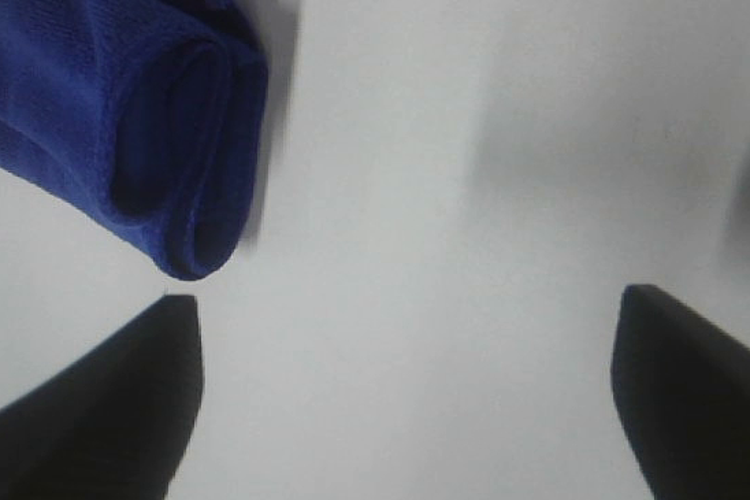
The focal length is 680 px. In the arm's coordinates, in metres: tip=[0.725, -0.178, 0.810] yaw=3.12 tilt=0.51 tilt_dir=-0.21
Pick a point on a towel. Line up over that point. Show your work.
Towel: at (115, 66)
Where the gripper would land: (515, 230)
Gap right in the image ~ -0.091 m
Gap up in the image ~ 0.039 m
Image right, in the arm's axes = (cos(yaw), sin(yaw)) = (cos(3.12), sin(3.12)) = (-1.000, 0.022)
Image up, in the arm's axes = (-sin(yaw), cos(yaw)) = (-0.022, -1.000)
Move = gap right * image right + gap up * image up = -0.091 * (-1.000, 0.022) + 0.039 * (-0.022, -1.000) = (0.090, -0.041) m
Target = tip + move = (0.725, -0.178) + (0.090, -0.041) = (0.815, -0.219) m
Distance to move = sqrt(0.090**2 + (-0.041)**2) = 0.099 m
Lined up before moving (within 0.02 m)? 0.099 >= 0.02, so no
